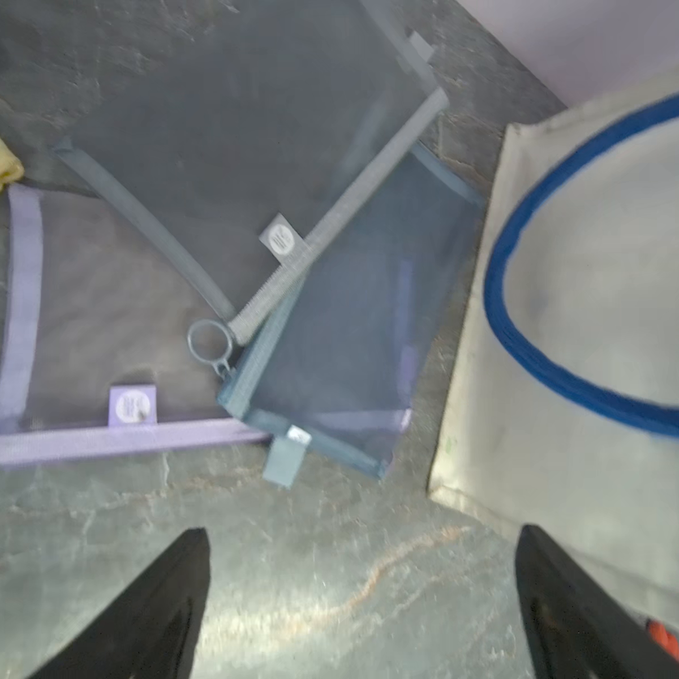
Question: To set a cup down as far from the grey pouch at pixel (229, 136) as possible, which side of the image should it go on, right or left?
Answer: Right.

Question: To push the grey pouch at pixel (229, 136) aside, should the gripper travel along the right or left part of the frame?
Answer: Left.

